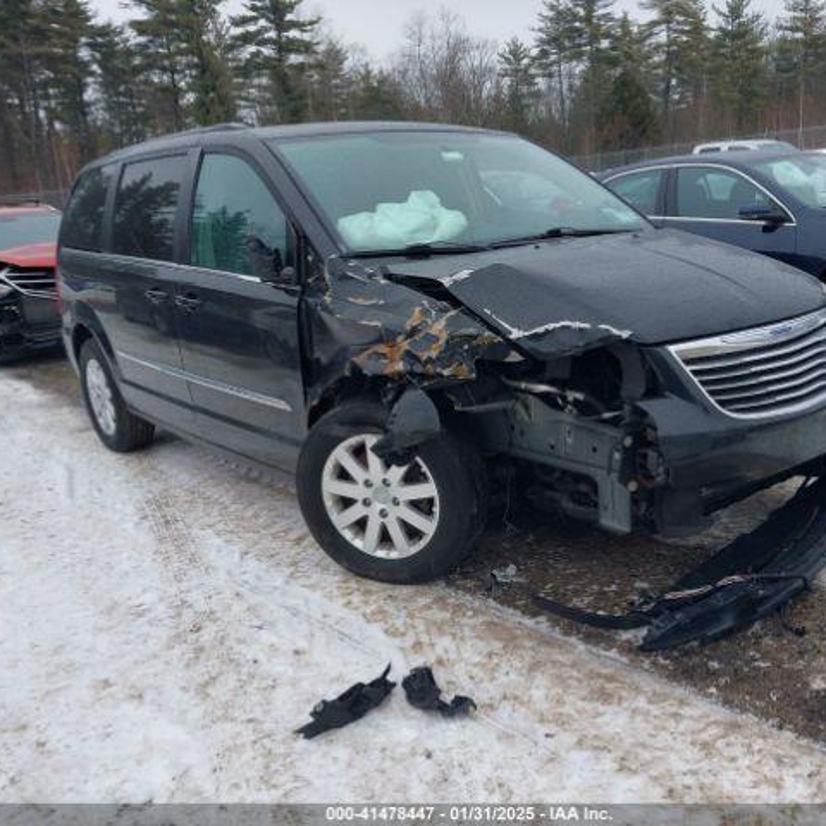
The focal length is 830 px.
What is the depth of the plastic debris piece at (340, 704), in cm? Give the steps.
Edge pixels: (295, 734), (394, 681)
True span ≈ 34.9 cm
Span in the image = √((394 - 295)² + (734 - 681)²) = 112 px
Distance = focal length · true span / span in the image = 830 · 34.9 / 112 = 258.6 cm
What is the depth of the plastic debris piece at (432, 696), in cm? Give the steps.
Edge pixels: (410, 670), (468, 714)
True span ≈ 23.0 cm
Span in the image = √((468 - 410)² + (714 - 670)²) = 73 px
Distance = focal length · true span / span in the image = 830 · 23.0 / 73 = 261.5 cm
